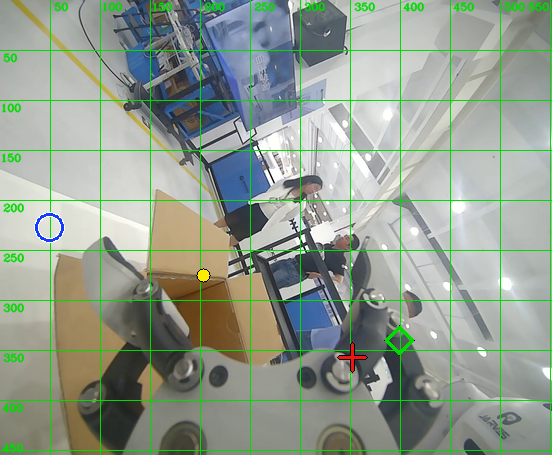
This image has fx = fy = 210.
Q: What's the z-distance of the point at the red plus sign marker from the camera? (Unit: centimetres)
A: 6.2
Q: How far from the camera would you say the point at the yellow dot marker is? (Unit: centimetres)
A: 41.2
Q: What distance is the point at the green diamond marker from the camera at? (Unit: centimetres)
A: 7.5
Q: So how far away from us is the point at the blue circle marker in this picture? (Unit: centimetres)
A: 30.7
